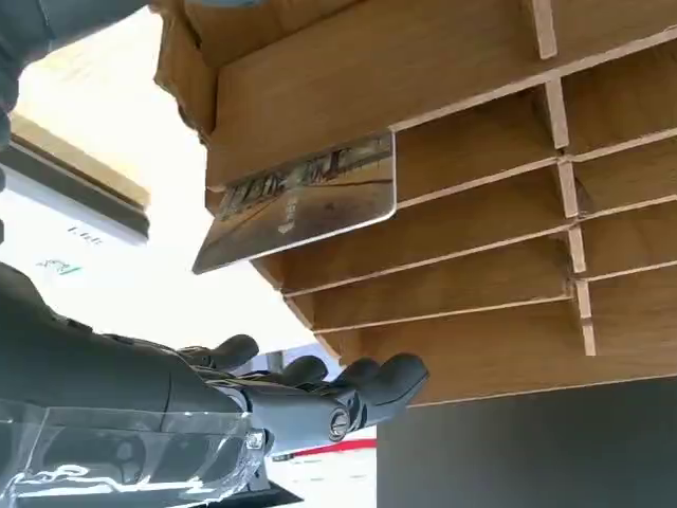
The surface at (470, 460) appears at a camera distance of 0.257 m.
The depth at the card @ (303, 200) is 0.118 m.
Measured point to point, the card @ (303, 200) and the surface at (360, 170) are 0.016 m apart.
The distance between the lens and the surface at (529, 289) is 0.165 m.
Measured from the camera, the farther of the surface at (568, 233) and the surface at (474, 466) is the surface at (474, 466).
